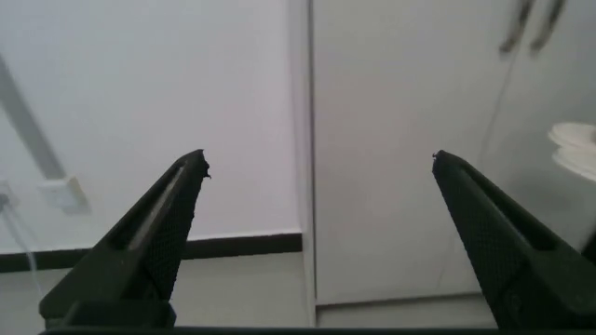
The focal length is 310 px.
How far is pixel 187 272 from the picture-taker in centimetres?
88.4

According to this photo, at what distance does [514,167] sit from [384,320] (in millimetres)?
482

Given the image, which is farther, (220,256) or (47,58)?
(220,256)

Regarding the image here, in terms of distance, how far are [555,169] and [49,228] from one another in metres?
1.19

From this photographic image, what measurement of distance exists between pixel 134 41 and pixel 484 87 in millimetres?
658

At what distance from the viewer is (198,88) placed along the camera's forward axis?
684 millimetres

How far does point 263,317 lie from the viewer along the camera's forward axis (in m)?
0.78

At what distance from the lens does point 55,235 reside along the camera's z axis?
2.804 ft

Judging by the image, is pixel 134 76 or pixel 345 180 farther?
pixel 134 76

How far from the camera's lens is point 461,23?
36.9cm

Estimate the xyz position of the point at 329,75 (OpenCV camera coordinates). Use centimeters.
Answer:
(4.5, -12.3, 38.8)

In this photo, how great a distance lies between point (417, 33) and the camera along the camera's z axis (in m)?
0.37

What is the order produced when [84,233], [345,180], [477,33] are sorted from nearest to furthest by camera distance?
[477,33] < [345,180] < [84,233]

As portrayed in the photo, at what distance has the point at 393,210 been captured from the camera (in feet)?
1.74

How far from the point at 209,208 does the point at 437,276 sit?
60.2 cm

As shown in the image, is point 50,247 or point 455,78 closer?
point 455,78

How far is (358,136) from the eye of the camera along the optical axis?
441mm

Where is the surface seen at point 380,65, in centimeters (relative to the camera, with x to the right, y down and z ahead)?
(11.2, -13.7, 38.7)

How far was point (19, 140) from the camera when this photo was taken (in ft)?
2.30

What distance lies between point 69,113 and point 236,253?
22.28 inches

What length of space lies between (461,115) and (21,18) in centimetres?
83.3

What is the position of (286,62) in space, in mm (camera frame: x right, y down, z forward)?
(-17, -240, 663)

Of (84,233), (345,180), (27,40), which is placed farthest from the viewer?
(84,233)
